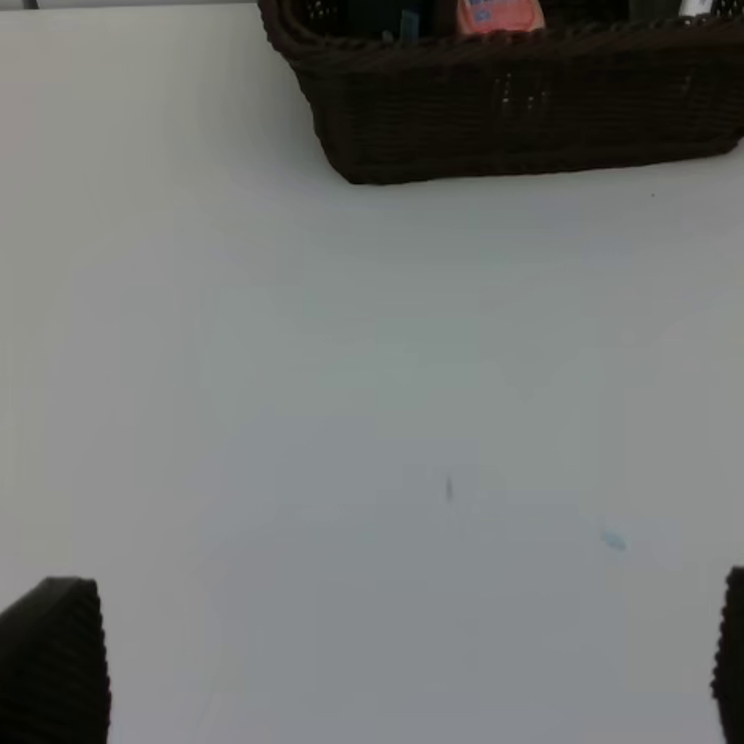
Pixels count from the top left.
Distance the end effector must still advance to come level with the pink bottle at pixel <501, 10>?
Roughly 30.1 cm.
Is the gripper's aim off the pink bottle at pixel <501, 10> by no more than 4 cm?
Nope.
What's the planar correction from the current tool axis to the dark basket at pixel <534, 107>?
Right: 5.2 cm; up: 2.5 cm.
